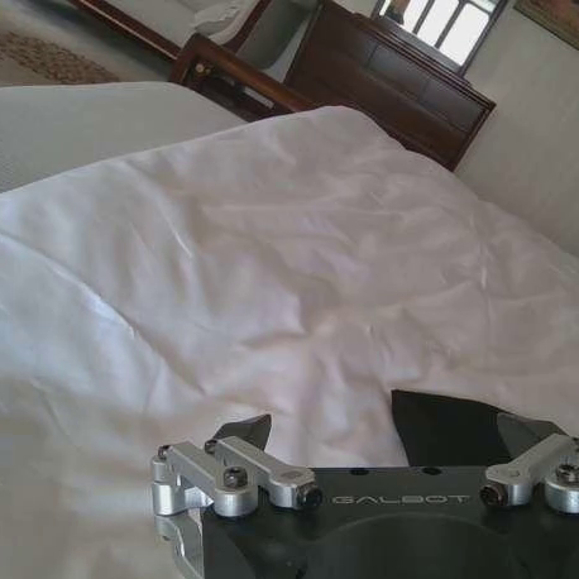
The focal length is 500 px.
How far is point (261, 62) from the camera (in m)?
3.020
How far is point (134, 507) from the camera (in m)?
0.257
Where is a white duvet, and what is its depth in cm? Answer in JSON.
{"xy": [290, 268], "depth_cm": 51.5}
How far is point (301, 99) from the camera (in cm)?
158.3
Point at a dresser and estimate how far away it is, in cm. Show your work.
Location: (352, 62)
Edges: (303, 41), (478, 128)
Apparent size = √((478 − 303)² + (128 − 41)²) = 195 px
Real size ≈ 115.0 cm
Distance = focal length × real size / apparent size = 500 × 115.0 / 195 = 294.9 cm
